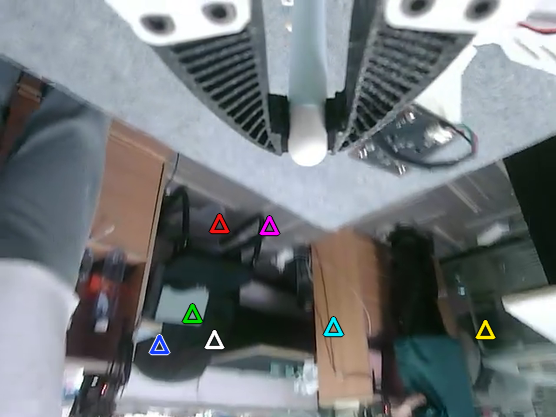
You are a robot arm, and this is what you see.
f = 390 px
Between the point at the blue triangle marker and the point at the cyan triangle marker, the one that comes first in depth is the point at the blue triangle marker.
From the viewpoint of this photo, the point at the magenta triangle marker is 1.99 m away.
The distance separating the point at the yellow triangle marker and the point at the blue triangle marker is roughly 1.72 m.
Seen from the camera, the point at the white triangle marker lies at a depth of 1.81 m.
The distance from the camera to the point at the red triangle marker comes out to 1.96 m.
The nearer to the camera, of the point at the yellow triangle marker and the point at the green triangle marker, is the point at the green triangle marker.
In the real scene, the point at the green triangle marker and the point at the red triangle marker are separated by 0.45 m, point to point.
